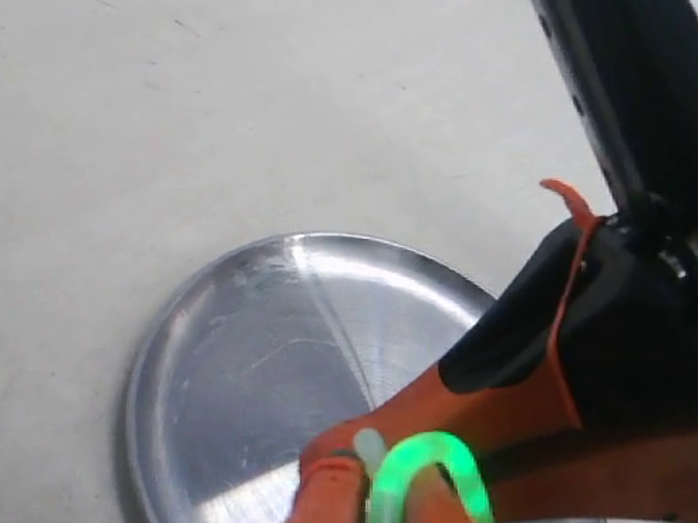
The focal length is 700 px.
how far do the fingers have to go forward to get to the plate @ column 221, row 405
About 22.6 centimeters along the axis.
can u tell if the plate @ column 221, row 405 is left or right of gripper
Should be left.
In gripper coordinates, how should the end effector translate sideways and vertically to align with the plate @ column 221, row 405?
You'd move 7.9 centimeters left and 10.4 centimeters down.
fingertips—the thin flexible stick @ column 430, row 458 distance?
2.2 centimeters from the fingertips.
